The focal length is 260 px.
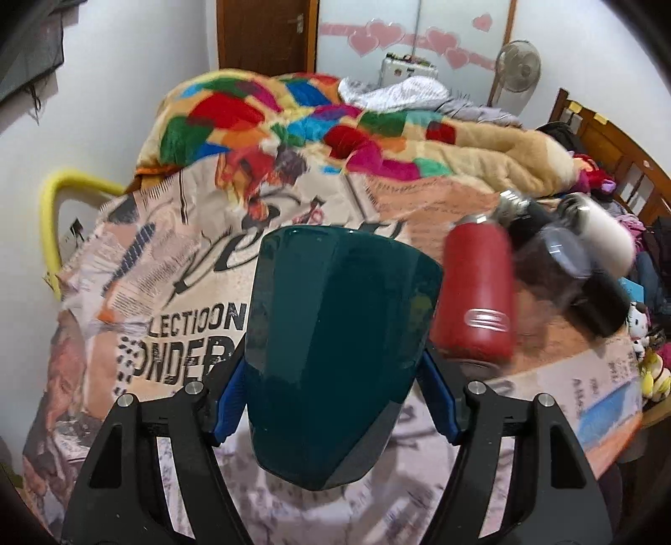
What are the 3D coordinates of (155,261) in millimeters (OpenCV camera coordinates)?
(-277, -13, 325)

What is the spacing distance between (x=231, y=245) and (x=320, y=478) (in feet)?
0.702

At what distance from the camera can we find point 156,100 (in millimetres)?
1098

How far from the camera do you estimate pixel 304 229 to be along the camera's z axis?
77mm

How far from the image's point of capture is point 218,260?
0.737ft

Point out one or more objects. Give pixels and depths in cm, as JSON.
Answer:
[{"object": "dark green cup", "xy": [340, 356], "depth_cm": 7.1}]

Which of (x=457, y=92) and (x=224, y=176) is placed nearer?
(x=224, y=176)

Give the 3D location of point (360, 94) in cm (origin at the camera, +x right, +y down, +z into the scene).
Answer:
(8.5, -60.4, 73.1)

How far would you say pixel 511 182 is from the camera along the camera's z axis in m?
0.482

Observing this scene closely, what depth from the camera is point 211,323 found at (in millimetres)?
186

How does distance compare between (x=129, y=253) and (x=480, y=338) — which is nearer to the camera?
(x=480, y=338)

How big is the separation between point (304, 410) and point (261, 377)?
0.061 feet

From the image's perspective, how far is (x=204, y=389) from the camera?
0.073m

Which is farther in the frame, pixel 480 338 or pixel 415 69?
pixel 415 69

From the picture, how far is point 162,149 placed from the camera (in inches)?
17.90

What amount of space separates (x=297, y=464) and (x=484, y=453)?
0.061 meters

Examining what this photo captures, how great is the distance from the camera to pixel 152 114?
43.41 inches

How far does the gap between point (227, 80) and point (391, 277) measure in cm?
75.2
